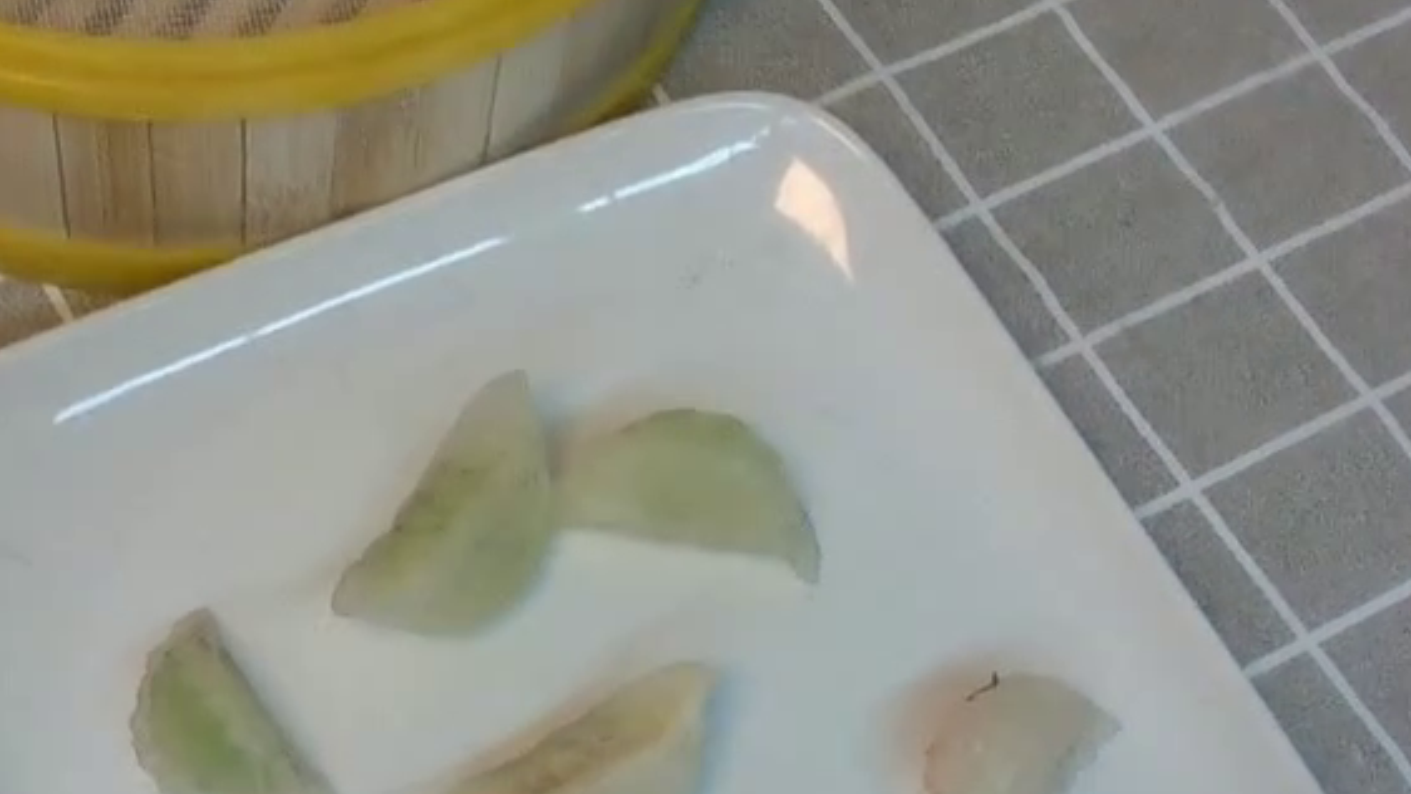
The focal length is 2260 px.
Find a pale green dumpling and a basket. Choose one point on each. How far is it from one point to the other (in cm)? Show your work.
Pale green dumpling: pixel (445, 571), depth ≈ 43.0 cm
Basket: pixel (76, 94), depth ≈ 41.3 cm
Difference across the image ≈ 11.0 cm
Depth difference = 43.0 - 41.3 = 1.7 cm
Straight-line distance = sqrt(difference across the image^2 + depth difference^2) = sqrt(11.0^2 + 1.7^2) = 11.1 cm
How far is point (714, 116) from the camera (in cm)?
46.9
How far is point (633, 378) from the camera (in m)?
0.47
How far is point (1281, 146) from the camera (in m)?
0.51
